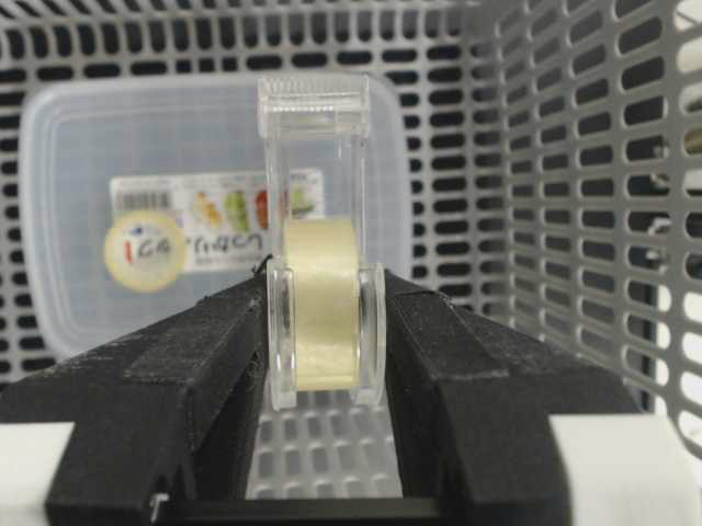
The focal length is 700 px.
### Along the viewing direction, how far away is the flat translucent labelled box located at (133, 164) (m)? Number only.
0.380

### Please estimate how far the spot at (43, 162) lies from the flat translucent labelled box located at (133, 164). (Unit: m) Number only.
0.048

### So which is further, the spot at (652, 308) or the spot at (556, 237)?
spot at (556, 237)

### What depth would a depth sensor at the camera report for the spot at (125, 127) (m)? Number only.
0.379

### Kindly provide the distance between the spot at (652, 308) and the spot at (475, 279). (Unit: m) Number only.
0.173

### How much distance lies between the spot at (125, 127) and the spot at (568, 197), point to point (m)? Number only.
0.245

